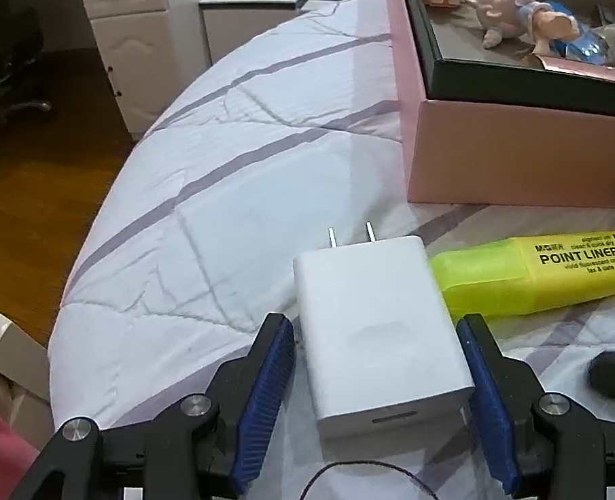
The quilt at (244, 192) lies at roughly 15.7 cm from the camera.
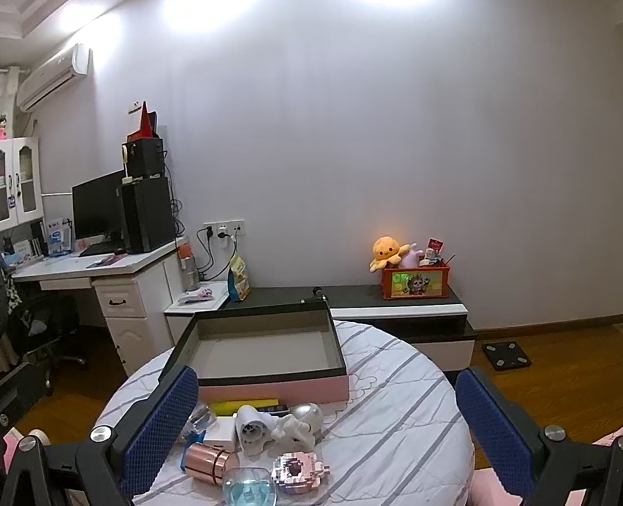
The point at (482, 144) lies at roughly 140.6 cm from the camera.
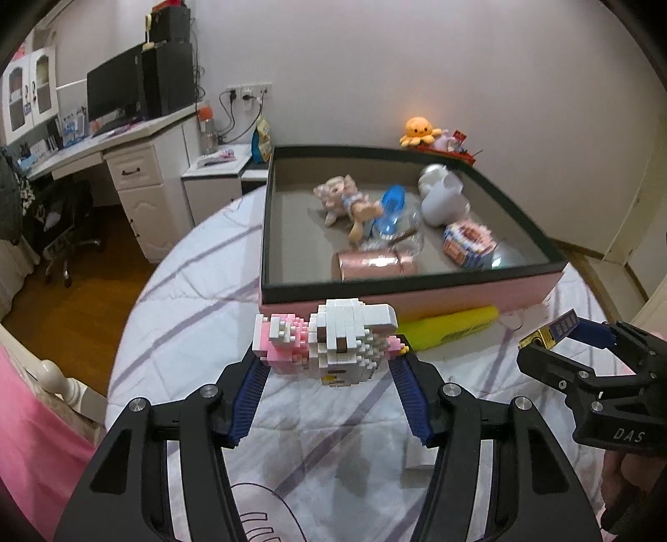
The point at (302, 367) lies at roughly 9.1 cm from the camera.
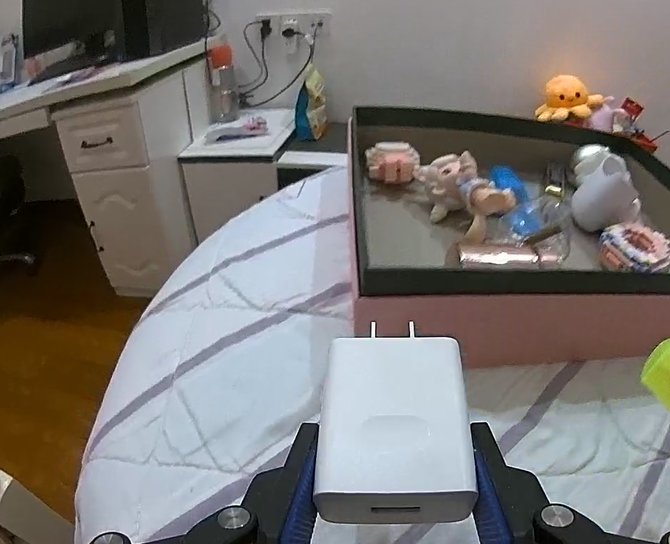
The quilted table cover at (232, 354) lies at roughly 20.8 cm from the camera.
